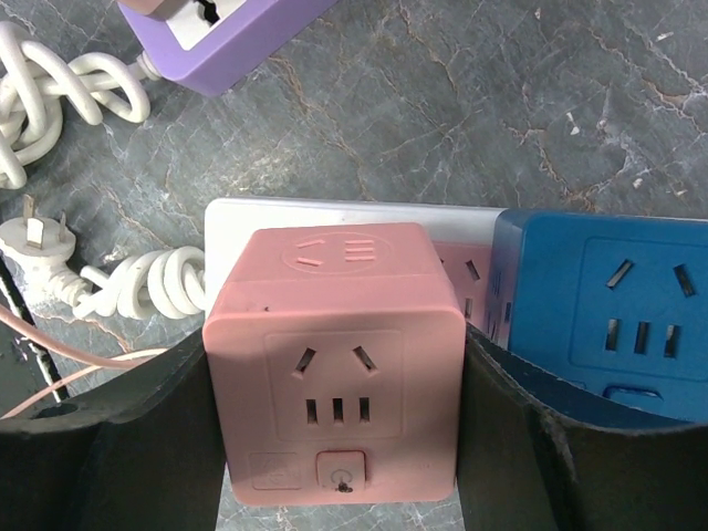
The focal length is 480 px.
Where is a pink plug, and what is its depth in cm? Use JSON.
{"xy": [335, 323], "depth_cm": 10.5}
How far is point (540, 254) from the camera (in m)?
0.113
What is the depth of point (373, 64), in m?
0.202
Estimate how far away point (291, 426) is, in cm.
11.5
